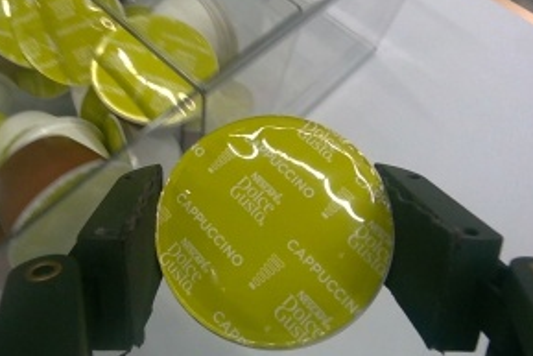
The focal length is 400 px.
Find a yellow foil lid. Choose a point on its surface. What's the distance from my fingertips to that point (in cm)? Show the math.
Where the fingertips would meet: at (263, 194), depth ≈ 11.2 cm
Yellow foil lid: at (273, 222), depth ≈ 8.5 cm
Forward = object depth - fingertip depth = 8.5 - 11.2 = -2.7 cm
Right of the fingertips ≈ 0.0 cm
Down from the fingertips ≈ 0.4 cm
Straight-line distance = sqrt(forward^2 + right^2 + down^2) = sqrt((-2.7)^2 + 0.0^2 + 0.4^2) = 2.7 cm
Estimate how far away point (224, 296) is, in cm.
8.3
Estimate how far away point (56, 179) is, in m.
0.127
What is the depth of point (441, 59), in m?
0.307
